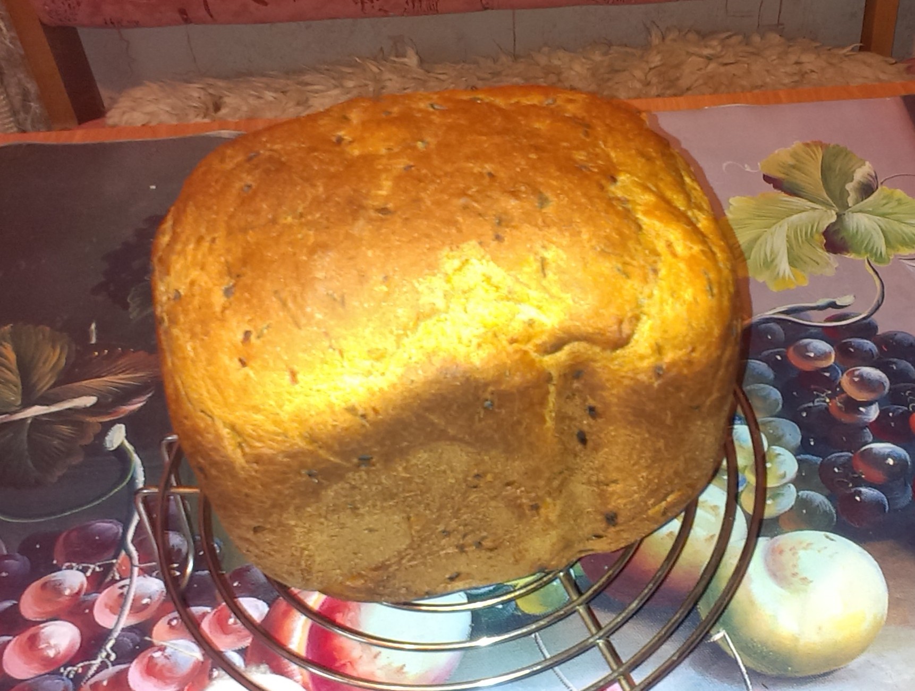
<question>At what distance from the camera does the spot at pixel column 634, row 469 appear? Give it in cm. Reply in plain English.</question>
<answer>From the viewpoint of this photo, the spot at pixel column 634, row 469 is 39.7 centimeters away.</answer>
<question>Say how far the loaf of bread at pixel column 446, row 338 is from the spot at pixel column 634, row 469. Give it in cm. Reply in plain English.</question>
<answer>Going straight from the loaf of bread at pixel column 446, row 338 to the spot at pixel column 634, row 469 covers 8.6 centimeters.</answer>
<question>Along the viewing direction, how far away is the loaf of bread? Give it in cm. Reply in plain English.</question>
<answer>The z-distance from the camera to the loaf of bread is 36.1 centimeters.</answer>
<question>Quick one: depth of the spot at pixel column 350, row 497? Give it in cm. Reply in plain English.</question>
<answer>The image puts the spot at pixel column 350, row 497 at a depth of 38.4 centimeters.</answer>
<question>Could you estimate how far the spot at pixel column 302, row 458 is from the camera? Give it in cm. Reply in plain English.</question>
<answer>The camera's distance to the spot at pixel column 302, row 458 comes out to 36.8 centimeters.</answer>
